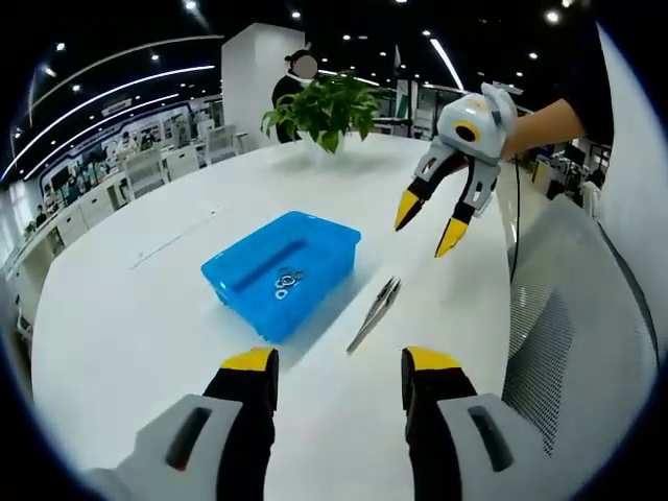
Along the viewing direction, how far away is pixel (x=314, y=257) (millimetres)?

313 millimetres

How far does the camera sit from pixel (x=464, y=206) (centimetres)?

21.0 centimetres

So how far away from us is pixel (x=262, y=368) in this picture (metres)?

0.085 metres

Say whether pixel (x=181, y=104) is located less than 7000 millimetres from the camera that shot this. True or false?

true

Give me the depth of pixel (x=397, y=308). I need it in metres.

0.241 metres

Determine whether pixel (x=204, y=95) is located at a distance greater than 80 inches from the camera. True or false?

true

